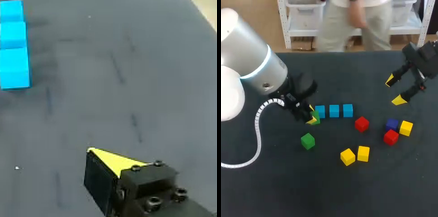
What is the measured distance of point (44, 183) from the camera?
0.187 meters

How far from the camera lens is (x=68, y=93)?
9.43 inches

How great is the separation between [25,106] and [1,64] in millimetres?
48

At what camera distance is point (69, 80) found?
249 millimetres

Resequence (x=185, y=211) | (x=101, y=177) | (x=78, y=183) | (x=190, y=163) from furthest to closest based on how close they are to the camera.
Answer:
(x=190, y=163) → (x=78, y=183) → (x=101, y=177) → (x=185, y=211)

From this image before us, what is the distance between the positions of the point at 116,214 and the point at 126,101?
17.5 centimetres

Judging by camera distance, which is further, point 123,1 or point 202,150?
point 123,1

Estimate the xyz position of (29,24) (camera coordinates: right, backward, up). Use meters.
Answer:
(-0.100, -0.284, 0.112)

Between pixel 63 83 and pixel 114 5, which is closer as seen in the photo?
pixel 63 83

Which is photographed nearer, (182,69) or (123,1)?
(182,69)

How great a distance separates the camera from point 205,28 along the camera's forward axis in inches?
14.29

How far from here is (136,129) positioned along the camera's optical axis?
0.773 ft

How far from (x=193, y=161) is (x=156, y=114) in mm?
66

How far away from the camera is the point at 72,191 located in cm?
19.0

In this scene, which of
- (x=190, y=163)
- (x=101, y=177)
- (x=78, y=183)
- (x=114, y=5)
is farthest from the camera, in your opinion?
(x=114, y=5)

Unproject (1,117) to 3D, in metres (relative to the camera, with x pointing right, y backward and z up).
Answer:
(-0.099, -0.207, -0.010)

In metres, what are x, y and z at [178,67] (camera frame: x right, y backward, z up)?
(0.093, -0.296, 0.047)

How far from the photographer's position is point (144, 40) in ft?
1.017

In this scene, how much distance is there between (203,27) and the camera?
0.365m

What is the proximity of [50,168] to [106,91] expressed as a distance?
0.329ft

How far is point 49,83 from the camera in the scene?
0.241 m

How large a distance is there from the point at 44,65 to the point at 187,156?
184 millimetres

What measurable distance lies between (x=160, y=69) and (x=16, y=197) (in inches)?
8.32
